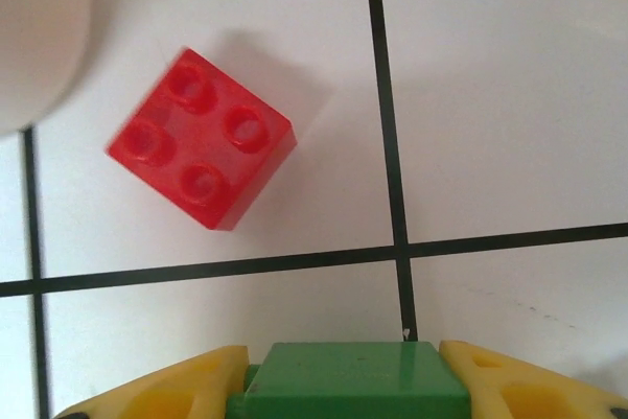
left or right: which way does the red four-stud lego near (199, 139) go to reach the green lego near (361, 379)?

right

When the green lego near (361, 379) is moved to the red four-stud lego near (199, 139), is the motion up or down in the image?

up

